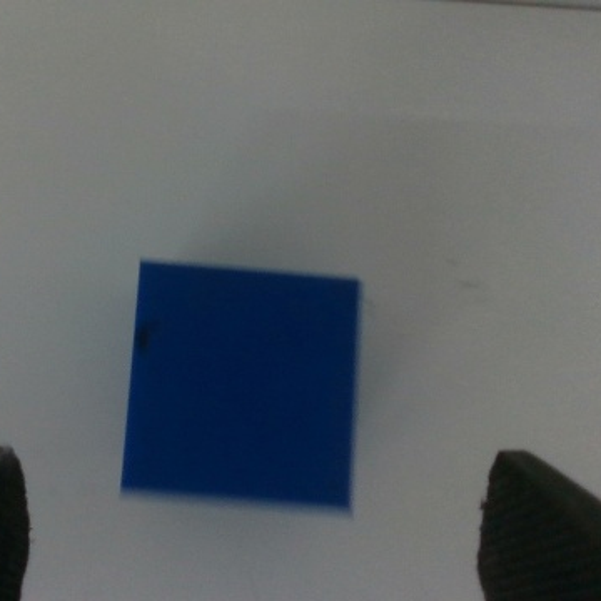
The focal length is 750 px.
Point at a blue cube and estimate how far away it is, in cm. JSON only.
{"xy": [242, 373], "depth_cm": 16.5}
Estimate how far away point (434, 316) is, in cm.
21.8
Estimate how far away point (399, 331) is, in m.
0.217
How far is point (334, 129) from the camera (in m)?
0.223
